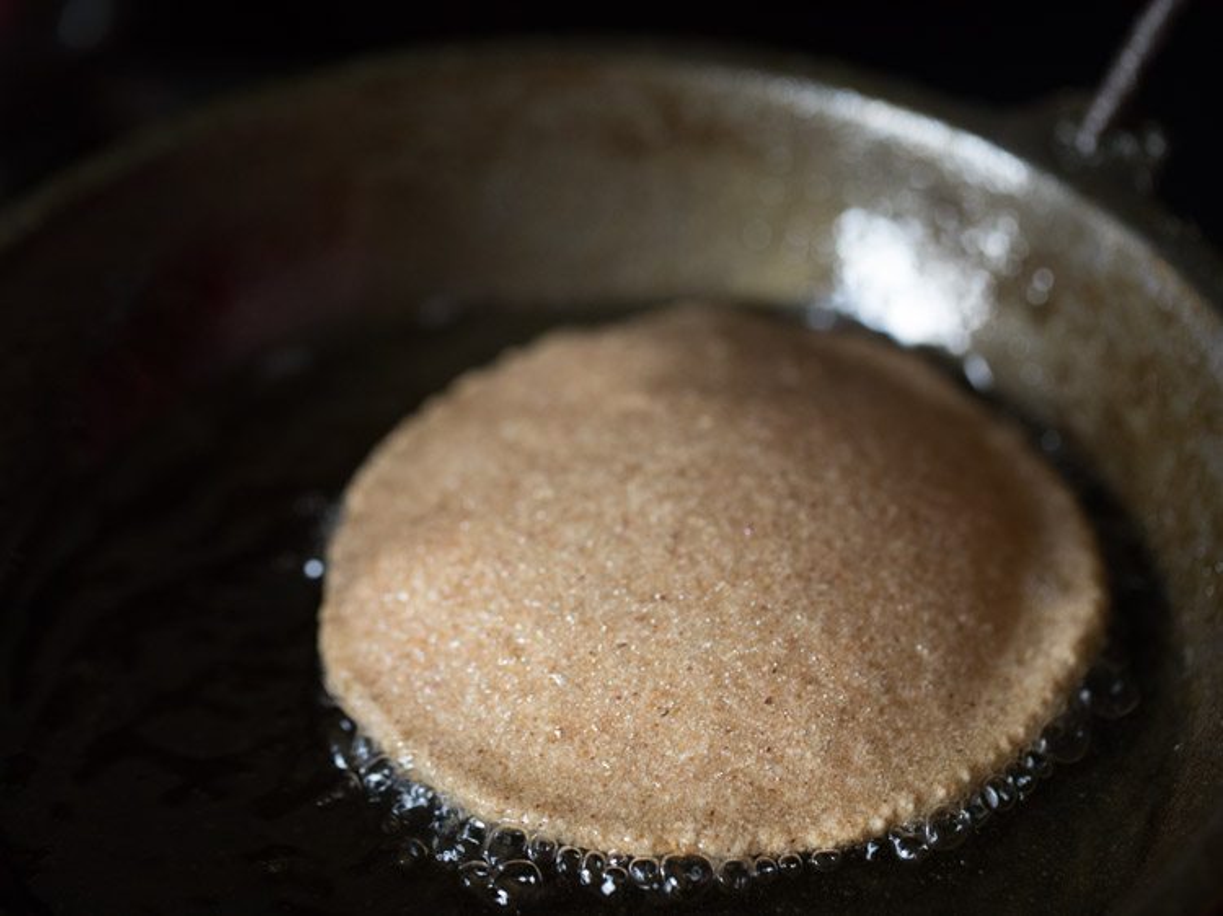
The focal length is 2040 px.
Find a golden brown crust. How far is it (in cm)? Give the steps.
Pixel: (705, 587)
Edge pixels: (326, 587), (1096, 587)
Size in pixels = 1096 - 326 = 770 px
Actual size ~ 12.0 cm
Distance from the camera = focal length * actual size / size in pixels = 2040 * 12.0 / 770 = 31.8 cm
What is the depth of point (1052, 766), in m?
0.311
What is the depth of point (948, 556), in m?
0.323
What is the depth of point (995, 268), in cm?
37.7
